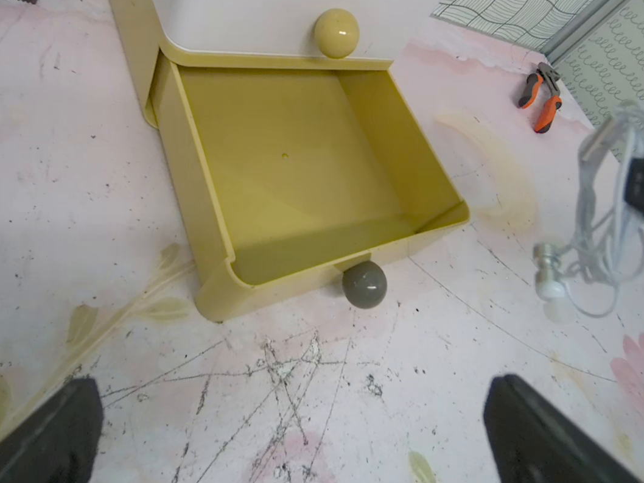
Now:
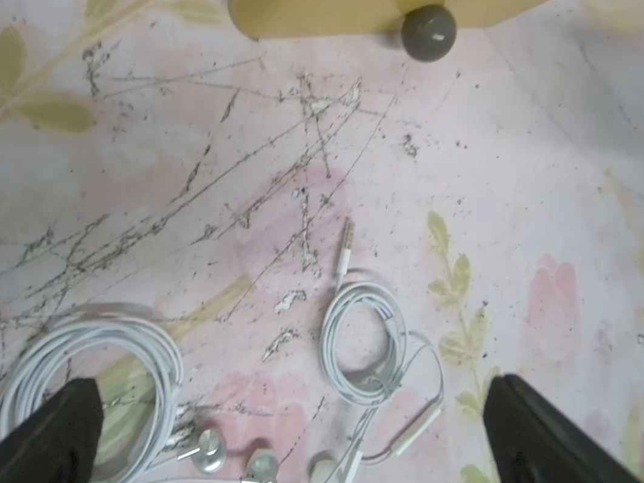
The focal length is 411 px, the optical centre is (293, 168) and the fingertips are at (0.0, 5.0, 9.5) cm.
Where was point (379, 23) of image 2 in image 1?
[323, 279]
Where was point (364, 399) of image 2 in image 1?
out of view
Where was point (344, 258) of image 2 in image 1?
out of view
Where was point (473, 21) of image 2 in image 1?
[398, 255]
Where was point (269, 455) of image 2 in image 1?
out of view
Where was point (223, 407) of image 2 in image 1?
out of view
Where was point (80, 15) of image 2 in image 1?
[62, 344]
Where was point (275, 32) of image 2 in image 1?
[236, 312]
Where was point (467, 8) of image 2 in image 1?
[390, 254]
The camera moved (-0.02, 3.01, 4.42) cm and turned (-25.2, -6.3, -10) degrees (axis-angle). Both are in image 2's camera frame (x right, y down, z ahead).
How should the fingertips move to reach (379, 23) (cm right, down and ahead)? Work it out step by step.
In image 1: (323, 279)
Lens distortion: small, but non-square pixels can throw off triangulation
Depth by eye ≈ 23.1 cm
Right of the camera ≈ 4.8 cm
Down from the camera ≈ -7.6 cm
Offset = (right, down, depth) - fingertips = (4.8, -7.6, 23.1) - (0.0, 5.0, 9.5) = (4.8, -12.6, 13.6) cm
Would closing now pinch that exact spot? no
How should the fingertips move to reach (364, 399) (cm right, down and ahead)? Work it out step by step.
In image 1: out of view, so can't triangulate
Depth by eye ≈ 20.6 cm
Right of the camera ≈ 3.6 cm
Down from the camera ≈ 10.9 cm
Offset = (right, down, depth) - fingertips = (3.6, 10.9, 20.6) - (0.0, 5.0, 9.5) = (3.6, 5.9, 11.1) cm
Would closing now pinch that exact spot? no
